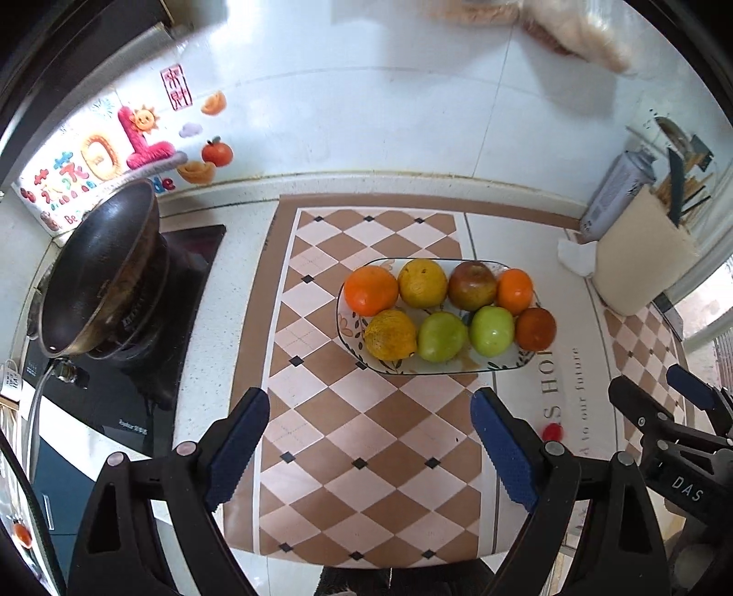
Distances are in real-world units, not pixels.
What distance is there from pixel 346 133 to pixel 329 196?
0.12m

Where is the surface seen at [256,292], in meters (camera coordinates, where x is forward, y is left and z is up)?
(0.375, 0.158, 0.027)

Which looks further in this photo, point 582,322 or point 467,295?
point 582,322

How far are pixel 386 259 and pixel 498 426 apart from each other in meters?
0.30

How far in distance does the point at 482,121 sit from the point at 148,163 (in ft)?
1.91

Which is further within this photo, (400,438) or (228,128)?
(228,128)

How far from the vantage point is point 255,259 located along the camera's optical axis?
0.40m

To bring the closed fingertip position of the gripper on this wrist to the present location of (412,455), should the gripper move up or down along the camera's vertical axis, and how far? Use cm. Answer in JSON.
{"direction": "down", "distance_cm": 12.5}

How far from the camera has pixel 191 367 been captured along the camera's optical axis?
325mm

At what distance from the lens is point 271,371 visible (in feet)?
1.07

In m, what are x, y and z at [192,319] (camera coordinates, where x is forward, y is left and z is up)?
(0.354, 0.258, -0.011)

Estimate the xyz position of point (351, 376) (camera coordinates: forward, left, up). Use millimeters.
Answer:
(325, 20, -76)

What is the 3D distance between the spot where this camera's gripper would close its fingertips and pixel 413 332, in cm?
17.1

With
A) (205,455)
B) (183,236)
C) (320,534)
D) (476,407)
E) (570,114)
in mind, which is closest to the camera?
(205,455)

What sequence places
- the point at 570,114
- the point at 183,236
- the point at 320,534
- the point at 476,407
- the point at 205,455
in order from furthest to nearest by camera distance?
the point at 183,236
the point at 570,114
the point at 320,534
the point at 476,407
the point at 205,455

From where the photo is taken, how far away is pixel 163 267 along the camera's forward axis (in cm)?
32.7

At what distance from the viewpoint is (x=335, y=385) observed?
0.32 metres

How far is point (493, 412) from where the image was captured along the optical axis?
9.1cm

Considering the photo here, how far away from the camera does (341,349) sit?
1.112ft

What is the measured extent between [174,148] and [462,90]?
468mm

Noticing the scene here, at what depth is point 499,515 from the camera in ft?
0.80

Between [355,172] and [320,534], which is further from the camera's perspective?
[355,172]

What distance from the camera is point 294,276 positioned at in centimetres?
38.6

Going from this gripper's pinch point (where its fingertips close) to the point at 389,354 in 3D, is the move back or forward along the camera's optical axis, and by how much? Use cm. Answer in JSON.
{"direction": "forward", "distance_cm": 15.8}

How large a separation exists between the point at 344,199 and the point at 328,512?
0.46 m

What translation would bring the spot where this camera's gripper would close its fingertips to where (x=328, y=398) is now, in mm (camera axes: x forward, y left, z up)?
(182, 46, -65)

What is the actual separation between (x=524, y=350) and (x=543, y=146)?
1.099 ft
